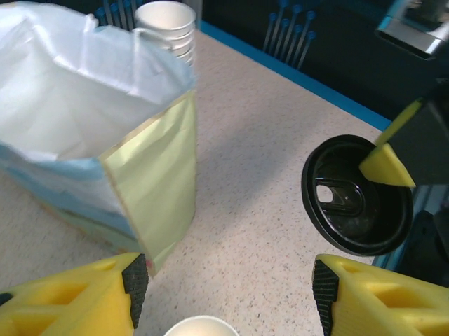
Which way should the lid located at [358, 203] slide to reach the farther side edge of the photo, right or left?
A: right
B: left
B
Does the lid located at [358, 203] come before or after the image centre in a right-to-left scan?
A: before
B: after
A
